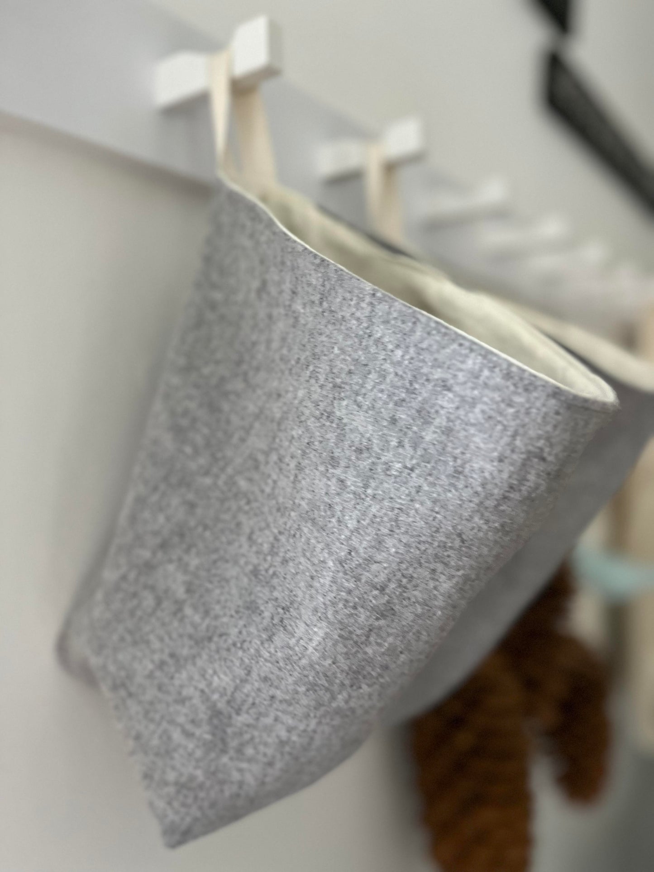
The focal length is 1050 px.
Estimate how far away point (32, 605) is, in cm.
46.6
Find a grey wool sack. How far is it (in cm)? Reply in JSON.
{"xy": [310, 503], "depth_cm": 38.9}
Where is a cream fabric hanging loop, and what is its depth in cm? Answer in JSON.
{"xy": [244, 126], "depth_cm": 48.4}
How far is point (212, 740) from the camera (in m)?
0.418
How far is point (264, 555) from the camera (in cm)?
40.6
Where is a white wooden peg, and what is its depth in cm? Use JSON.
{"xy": [244, 64], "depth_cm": 45.3}
